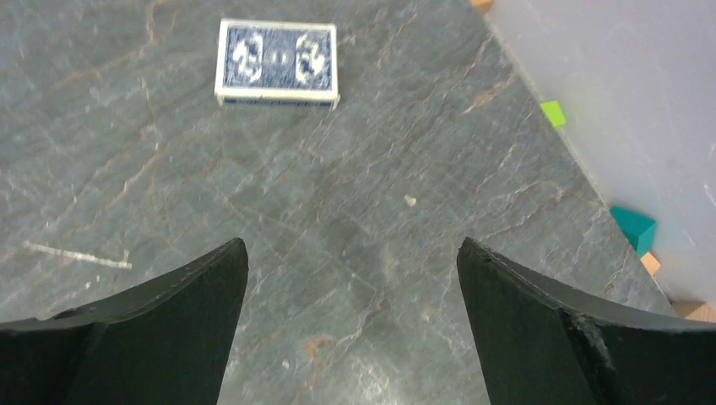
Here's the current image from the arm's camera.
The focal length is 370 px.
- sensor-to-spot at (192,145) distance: 26.9 cm.
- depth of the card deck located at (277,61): 27.5 cm.
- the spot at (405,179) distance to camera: 28.2 cm.
